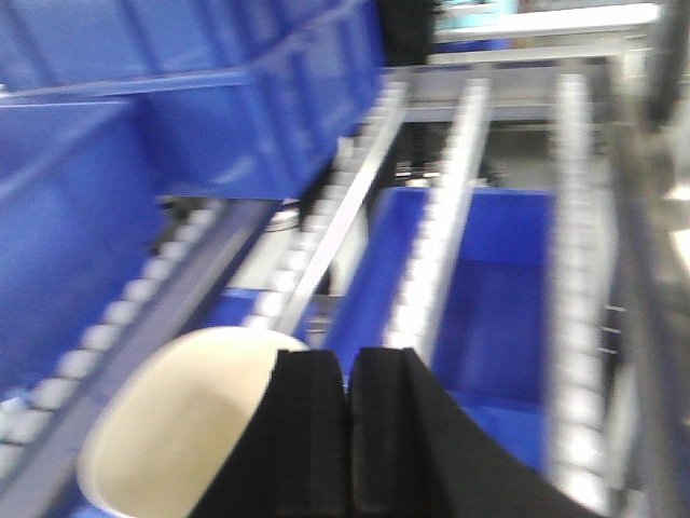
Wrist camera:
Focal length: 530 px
So how far away from us is the white bin near (184, 433) in this picture in mm?
Answer:
397 mm
If I'm looking through this camera, how far away is point (293, 131) in mm?
Answer:
638 mm
Estimate the distance between the camera and point (360, 477). Report lengths in mm.
Answer:
76 mm
